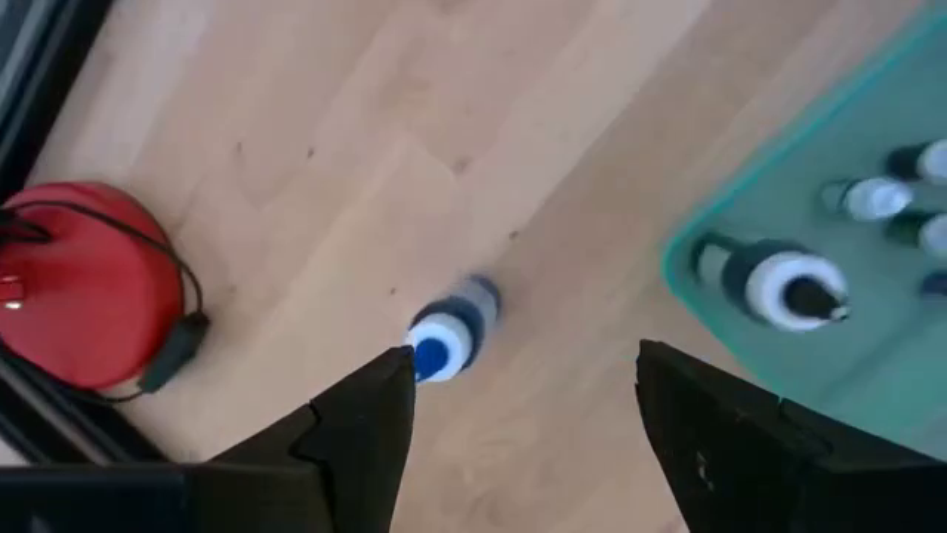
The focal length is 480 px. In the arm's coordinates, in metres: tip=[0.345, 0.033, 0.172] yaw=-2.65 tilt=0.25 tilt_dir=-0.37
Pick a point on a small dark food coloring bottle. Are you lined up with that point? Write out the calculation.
Small dark food coloring bottle: pixel (780, 282)
Spot straight below the gripper: (545, 255)
Error right in the picture: about 0.093 m
Error up in the picture: about 0.004 m
Picture right, in the arm's axes = (cos(yaw), sin(yaw)) = (cos(-2.65), sin(-2.65)) = (-0.882, -0.472)
Picture up, in the arm's axes = (-sin(yaw), cos(yaw)) = (0.472, -0.882)
Move = error right * picture right + error up * picture up = 0.093 * (-0.882, -0.472) + 0.004 * (0.472, -0.882) = (-0.080, -0.047) m
New position = tip + move = (0.345, 0.033) + (-0.080, -0.047) = (0.265, -0.014) m
Length of the move = sqrt((-0.080)^2 + (-0.047)^2) = 0.093 m
Lined up (within 0.02 m)? 0.093 >= 0.02, so no
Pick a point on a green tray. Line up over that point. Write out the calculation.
Green tray: pixel (860, 369)
Spot straight below the gripper: (545, 255)
Error right in the picture: about 0.176 m
Error up in the picture: about -0.059 m
Picture right, in the arm's axes = (cos(yaw), sin(yaw)) = (cos(-2.65), sin(-2.65)) = (-0.882, -0.472)
Picture up, in the arm's axes = (-sin(yaw), cos(yaw)) = (0.472, -0.882)
Move = error right * picture right + error up * picture up = 0.176 * (-0.882, -0.472) + (-0.059) * (0.472, -0.882) = (-0.183, -0.031) m
New position = tip + move = (0.345, 0.033) + (-0.183, -0.031) = (0.162, 0.002) m
Length of the move = sqrt((-0.183)^2 + (-0.031)^2) = 0.186 m
Lined up before the move (within 0.02 m)? 0.186 >= 0.02, so no
